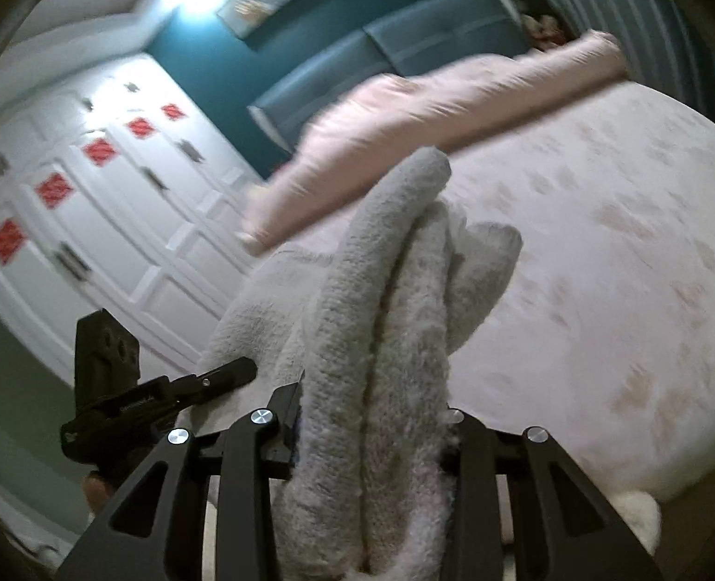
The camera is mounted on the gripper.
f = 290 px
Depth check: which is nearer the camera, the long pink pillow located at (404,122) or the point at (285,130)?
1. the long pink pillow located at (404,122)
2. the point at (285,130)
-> 1
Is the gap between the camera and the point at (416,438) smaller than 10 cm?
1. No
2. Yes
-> 2
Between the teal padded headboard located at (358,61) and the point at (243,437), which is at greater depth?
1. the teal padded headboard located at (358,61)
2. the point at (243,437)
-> 1
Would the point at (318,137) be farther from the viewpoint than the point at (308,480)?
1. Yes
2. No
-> 1
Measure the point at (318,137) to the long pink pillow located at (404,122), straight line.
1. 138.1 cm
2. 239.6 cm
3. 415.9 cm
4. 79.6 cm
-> 4
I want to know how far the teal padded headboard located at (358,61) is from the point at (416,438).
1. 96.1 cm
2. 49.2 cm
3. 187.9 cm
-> 3
